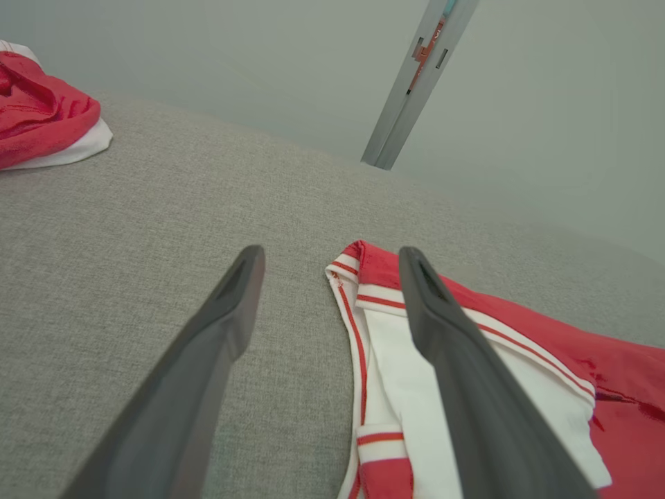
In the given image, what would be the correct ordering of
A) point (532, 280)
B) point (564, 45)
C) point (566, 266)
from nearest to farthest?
point (532, 280)
point (566, 266)
point (564, 45)

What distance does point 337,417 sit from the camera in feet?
0.592

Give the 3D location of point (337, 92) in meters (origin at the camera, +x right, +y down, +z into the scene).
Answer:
(0.010, -0.310, 0.652)

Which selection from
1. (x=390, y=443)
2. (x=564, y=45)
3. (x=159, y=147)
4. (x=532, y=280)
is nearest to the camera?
(x=390, y=443)

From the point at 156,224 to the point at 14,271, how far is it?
0.268 feet

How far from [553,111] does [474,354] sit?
80.7 cm

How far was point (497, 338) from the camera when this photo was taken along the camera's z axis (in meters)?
0.253

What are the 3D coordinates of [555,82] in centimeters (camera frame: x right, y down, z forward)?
(43.7, -32.8, 65.1)

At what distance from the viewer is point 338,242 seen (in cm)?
27.8

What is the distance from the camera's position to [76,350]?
158 mm

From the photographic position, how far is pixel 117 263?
0.647 ft

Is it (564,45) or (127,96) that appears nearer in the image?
(127,96)

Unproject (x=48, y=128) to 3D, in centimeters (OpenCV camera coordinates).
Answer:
(-20.5, -8.7, 22.7)

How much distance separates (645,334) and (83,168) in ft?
1.789

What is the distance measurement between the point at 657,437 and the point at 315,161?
385 mm

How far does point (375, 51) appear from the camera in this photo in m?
0.606

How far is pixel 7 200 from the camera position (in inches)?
7.96

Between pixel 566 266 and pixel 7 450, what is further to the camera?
pixel 566 266

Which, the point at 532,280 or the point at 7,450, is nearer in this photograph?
the point at 7,450

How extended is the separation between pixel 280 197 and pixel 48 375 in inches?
8.00

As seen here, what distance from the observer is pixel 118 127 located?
0.997 feet

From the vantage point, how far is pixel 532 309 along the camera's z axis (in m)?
0.303

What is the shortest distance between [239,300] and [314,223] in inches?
8.17
